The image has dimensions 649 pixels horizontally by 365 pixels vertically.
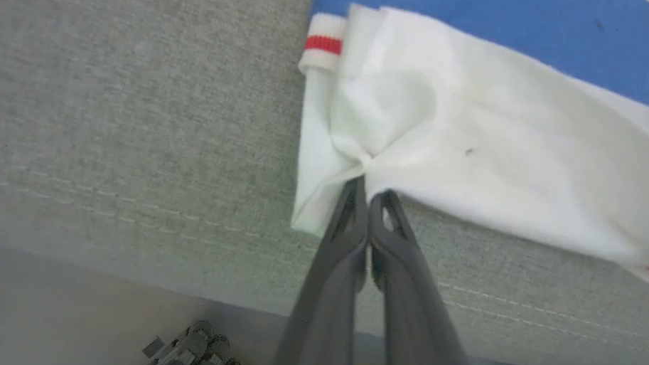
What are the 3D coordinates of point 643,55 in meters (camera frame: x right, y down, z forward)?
(0.143, -0.057, 0.137)

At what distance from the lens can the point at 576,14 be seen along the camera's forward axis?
0.132 m

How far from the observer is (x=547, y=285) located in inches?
5.88

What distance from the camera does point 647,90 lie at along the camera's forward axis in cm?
13.6

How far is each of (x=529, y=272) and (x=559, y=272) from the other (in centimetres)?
1.6

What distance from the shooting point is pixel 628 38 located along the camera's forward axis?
13.6 centimetres

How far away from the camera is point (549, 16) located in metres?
0.130

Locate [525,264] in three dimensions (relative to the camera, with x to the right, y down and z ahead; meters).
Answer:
(0.087, 0.036, 0.145)

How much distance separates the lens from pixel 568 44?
0.431 feet

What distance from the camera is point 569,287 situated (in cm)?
14.9

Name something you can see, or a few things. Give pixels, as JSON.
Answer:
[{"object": "sleeve", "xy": [472, 132]}]
